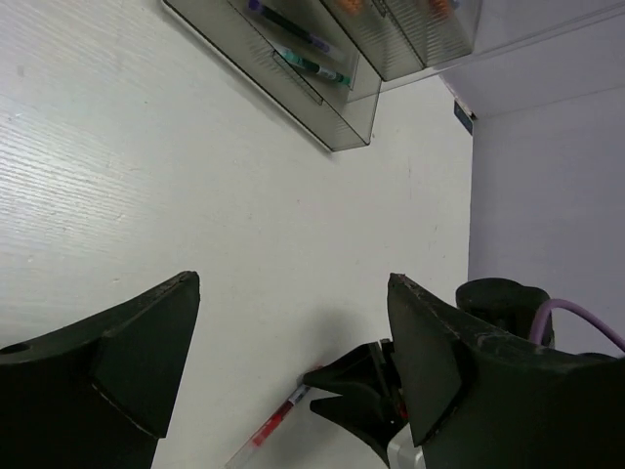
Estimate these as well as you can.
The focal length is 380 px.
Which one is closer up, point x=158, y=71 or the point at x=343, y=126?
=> Point x=158, y=71
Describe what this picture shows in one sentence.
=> A black robotic gripper holds a red and clear pen-like object over a pale tabletop, with clear drawers containing purple and green pens at the top.
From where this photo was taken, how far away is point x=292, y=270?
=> Roughly 407 mm
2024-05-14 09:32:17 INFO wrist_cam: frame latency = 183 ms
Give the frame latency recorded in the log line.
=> 183 ms
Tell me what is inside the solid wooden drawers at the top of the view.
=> The drawers are clear plastic rather than wood, and pens can be seen inside.
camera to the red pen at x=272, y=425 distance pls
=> Roughly 369 mm
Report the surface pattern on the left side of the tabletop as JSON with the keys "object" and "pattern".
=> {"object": "tabletop", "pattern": "faint, fine streaks like wood grain"}
